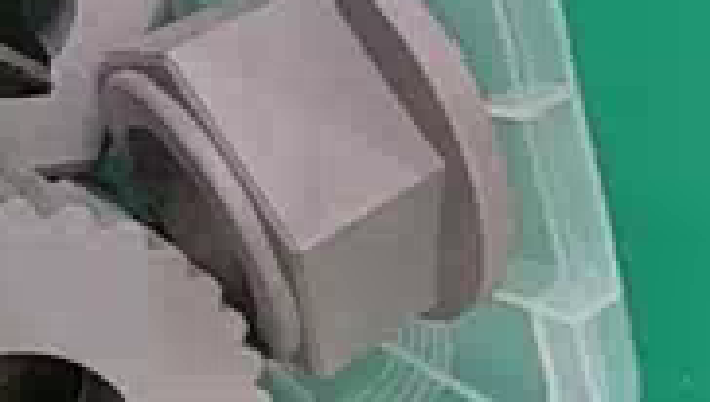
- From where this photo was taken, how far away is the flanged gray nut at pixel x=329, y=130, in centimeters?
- Depth: 16.6 cm.
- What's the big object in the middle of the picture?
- It's a gray hex nut with a round flange on one end.
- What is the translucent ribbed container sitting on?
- A plain green surface
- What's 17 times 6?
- 102
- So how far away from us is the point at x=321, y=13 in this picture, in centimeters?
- 17.2 cm, roughly.
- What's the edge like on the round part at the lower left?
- Its outer edge is lined with small, evenly spaced teeth.
